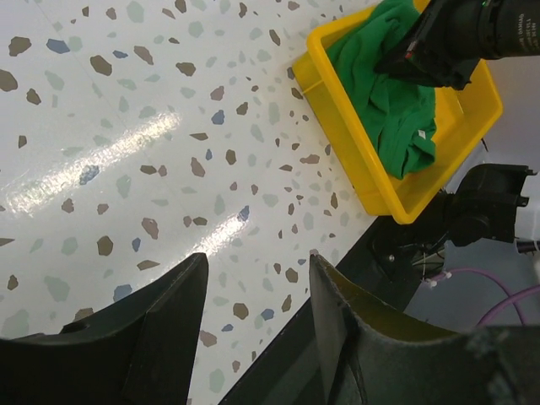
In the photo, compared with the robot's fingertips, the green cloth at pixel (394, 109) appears higher.
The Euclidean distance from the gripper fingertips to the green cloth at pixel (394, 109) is 15.8 inches.
